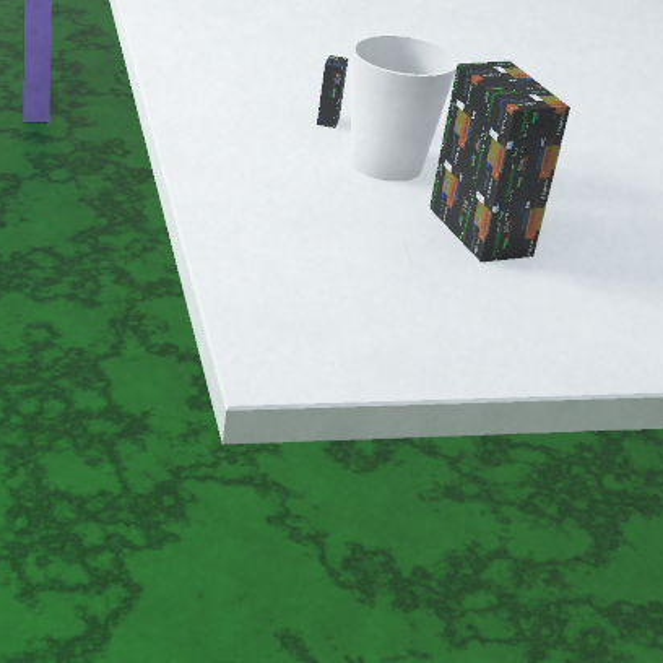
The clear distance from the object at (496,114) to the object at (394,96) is 4 cm.
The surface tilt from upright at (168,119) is 90°.
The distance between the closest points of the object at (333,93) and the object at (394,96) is 4 cm.
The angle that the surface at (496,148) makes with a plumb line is 0°.
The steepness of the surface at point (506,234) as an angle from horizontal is 90°.
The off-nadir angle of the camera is 57°.
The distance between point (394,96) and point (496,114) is 12 cm.
